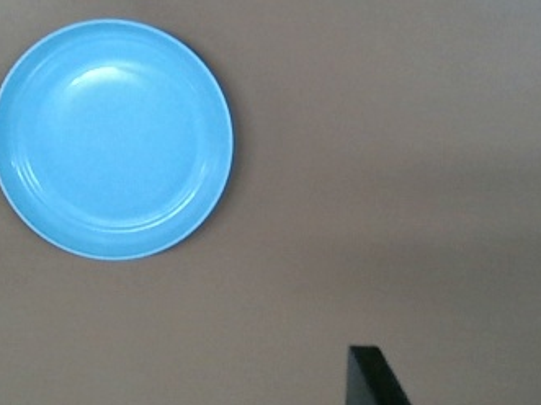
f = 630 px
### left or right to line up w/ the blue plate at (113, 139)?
left

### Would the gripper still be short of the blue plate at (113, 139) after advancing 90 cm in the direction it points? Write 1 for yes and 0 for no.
0

